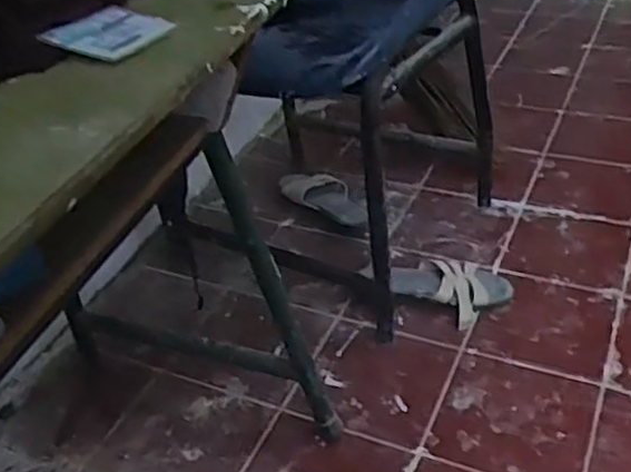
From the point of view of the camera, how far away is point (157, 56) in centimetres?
57.7

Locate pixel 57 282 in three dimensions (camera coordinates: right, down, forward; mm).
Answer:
(-197, 35, 575)

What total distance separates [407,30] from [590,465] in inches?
23.72

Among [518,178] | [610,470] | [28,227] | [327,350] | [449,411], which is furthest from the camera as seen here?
[518,178]

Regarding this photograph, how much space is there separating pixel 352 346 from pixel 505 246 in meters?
0.367

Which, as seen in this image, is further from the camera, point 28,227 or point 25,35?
point 25,35

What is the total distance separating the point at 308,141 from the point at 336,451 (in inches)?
31.49

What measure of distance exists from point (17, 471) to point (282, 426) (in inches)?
14.04

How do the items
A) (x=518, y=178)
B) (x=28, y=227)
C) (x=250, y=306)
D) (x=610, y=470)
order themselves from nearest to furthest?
(x=28, y=227) < (x=610, y=470) < (x=250, y=306) < (x=518, y=178)

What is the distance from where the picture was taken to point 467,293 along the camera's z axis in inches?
47.47

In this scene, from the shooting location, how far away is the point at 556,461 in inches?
38.19

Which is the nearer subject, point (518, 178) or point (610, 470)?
point (610, 470)

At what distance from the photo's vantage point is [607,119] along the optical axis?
170.2cm

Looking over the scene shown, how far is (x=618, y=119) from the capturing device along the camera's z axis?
1.695 m

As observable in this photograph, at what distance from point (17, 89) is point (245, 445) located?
0.641 m

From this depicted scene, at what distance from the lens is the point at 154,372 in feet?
3.729

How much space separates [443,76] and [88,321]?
0.795 meters

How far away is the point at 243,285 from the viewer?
1.323 m

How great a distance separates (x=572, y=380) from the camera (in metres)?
1.079

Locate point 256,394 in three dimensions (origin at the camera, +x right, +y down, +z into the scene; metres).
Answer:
(-0.086, 0.232, 1.102)

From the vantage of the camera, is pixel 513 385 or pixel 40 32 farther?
pixel 513 385

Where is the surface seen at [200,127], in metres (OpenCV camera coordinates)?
(-0.115, -0.109, 0.755)

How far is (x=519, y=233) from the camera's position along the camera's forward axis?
1.375m
